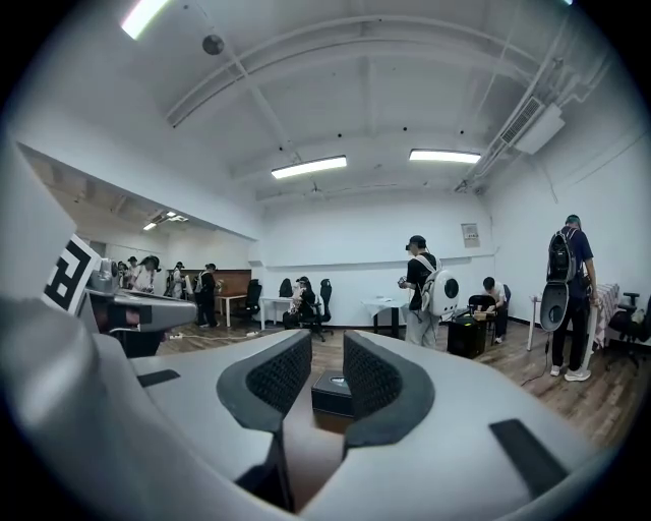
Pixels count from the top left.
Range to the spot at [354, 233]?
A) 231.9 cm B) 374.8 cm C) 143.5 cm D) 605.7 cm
B)
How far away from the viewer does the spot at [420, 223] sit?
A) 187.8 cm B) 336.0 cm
B)
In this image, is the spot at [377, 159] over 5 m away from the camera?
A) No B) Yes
A)
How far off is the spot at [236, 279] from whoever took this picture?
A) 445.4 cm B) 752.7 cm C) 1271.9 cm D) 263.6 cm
A)
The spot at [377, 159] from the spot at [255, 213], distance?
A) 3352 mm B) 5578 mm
A)
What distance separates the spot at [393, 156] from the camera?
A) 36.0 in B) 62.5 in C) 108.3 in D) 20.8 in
C)
